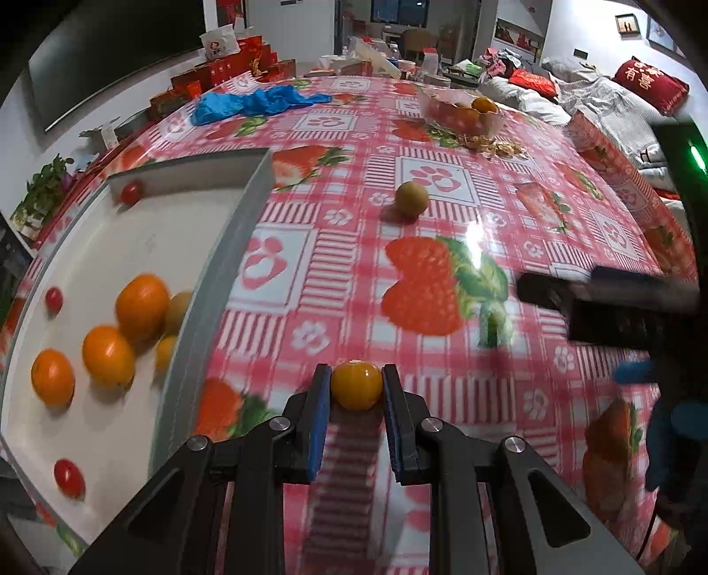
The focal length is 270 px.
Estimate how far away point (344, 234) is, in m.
0.183
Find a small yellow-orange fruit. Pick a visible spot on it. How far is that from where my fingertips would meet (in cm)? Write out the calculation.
Where the fingertips would meet: at (356, 373), depth ≈ 13.1 cm
Small yellow-orange fruit: at (356, 385), depth ≈ 10.6 cm
Forward = object depth - fingertip depth = 10.6 - 13.1 = -2.5 cm
Right of the fingertips ≈ 0.0 cm
Down from the fingertips ≈ -0.2 cm
Total distance = √(forward² + right² + down²) = √((-2.5)² + 0.0² + (-0.2)²) = 2.5 cm
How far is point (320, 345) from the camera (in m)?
0.139
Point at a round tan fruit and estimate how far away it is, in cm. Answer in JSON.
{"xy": [412, 199], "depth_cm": 18.1}
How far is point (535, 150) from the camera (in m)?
0.316
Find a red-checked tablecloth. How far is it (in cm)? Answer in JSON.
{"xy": [443, 186], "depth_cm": 22.2}
